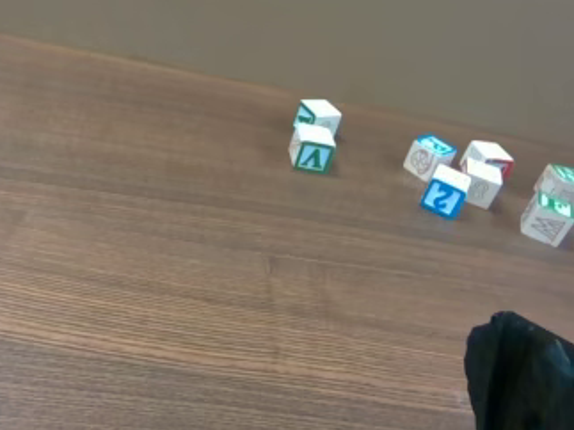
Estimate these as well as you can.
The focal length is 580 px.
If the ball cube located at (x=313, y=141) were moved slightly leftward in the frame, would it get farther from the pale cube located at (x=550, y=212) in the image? yes
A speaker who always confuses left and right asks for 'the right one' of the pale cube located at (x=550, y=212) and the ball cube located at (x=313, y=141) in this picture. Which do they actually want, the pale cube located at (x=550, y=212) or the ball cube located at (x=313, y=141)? the ball cube
